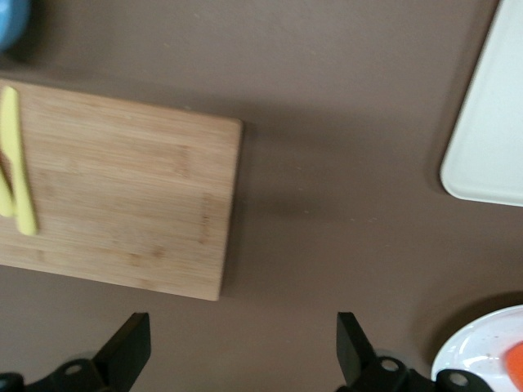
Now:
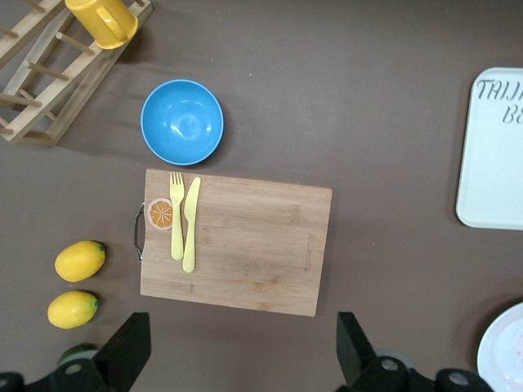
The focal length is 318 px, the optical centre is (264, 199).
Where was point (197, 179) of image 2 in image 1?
[10, 90]
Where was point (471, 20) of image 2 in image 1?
out of view
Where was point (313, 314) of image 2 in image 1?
[215, 299]
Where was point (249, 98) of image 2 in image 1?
out of view
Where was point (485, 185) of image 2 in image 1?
[498, 133]
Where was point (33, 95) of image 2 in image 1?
out of view
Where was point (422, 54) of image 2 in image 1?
out of view
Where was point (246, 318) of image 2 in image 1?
[126, 294]
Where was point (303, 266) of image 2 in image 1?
[197, 237]
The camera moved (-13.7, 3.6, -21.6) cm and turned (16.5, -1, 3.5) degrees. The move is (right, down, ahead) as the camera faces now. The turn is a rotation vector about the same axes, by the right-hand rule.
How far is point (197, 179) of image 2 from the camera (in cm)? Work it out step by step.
In image 1: (10, 90)
Lens distortion: small
With the camera's turn undone = (10, 90) rotated by (-16.5, 1, -3.5) degrees = (27, 201)
Disparity in x = 27 − 197 = -170 px
Pixels from centre = 27 − 264 = -237 px
Depth = (focal length × move right − pixels from centre × move ahead) ÷ disparity = (318 × (-13.7) − (-237) × (-21.6)) ÷ (-170) = (-4356.6 − 5119.2) ÷ (-170) = -9475.8 ÷ (-170) = 55.7 cm
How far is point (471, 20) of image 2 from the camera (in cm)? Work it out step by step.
In image 1: out of view, so can't triangulate
Depth by eye ≈ 51.3 cm
